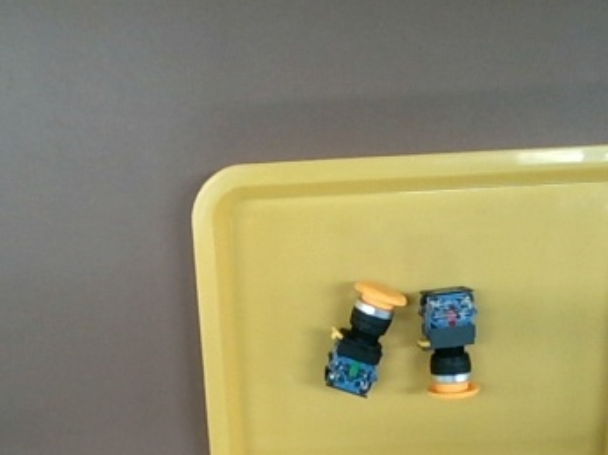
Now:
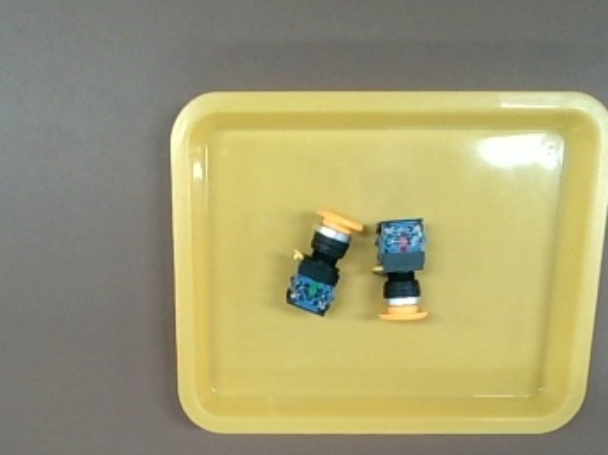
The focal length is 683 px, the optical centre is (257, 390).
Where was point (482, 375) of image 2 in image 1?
[540, 445]
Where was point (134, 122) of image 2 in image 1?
[151, 196]
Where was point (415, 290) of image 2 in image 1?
[465, 365]
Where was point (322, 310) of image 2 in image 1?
[364, 390]
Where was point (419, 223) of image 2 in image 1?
[468, 295]
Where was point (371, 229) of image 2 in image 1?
[415, 298]
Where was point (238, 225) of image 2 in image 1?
[268, 300]
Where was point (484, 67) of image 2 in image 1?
[535, 117]
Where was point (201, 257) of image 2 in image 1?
[230, 337]
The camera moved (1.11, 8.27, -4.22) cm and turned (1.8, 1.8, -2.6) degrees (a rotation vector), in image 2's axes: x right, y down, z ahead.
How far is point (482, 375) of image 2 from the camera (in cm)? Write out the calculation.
In image 1: (540, 445)
Lens distortion: small
Without the rotation = (540, 445) rotated by (-1.8, -1.8, 2.6) degrees = (513, 478)
Shift in y = 478 - 375 = 103 px
Pixels from centre = 478 - 390 = 88 px
Depth = (focal length * move down - pixels from centre * move ahead) / shift = (683 * 8.27 - 88 * (-4.22)) / 103 = (5648.41 - (-371.36)) / 103 = 6019.77 / 103 = 58.4 cm
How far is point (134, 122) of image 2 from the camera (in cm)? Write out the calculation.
In image 1: (151, 196)
Lens distortion: small
Without the rotation = (151, 196) rotated by (-1.8, -1.8, 2.6) degrees = (138, 213)
Shift in y = 213 - 122 = 91 px
Pixels from centre = 213 - 390 = -177 px
Depth = (focal length * move down - pixels from centre * move ahead) / shift = (683 * 8.27 - (-177) * (-4.22)) / 91 = (5648.41 - 746.94) / 91 = 4901.47 / 91 = 53.9 cm
